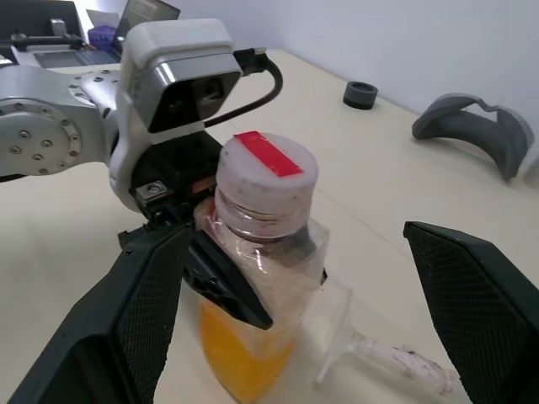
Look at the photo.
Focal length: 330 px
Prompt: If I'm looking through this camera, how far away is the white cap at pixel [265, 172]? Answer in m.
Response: About 0.114 metres.

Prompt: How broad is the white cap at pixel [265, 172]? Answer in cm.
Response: About 3.5 centimetres.

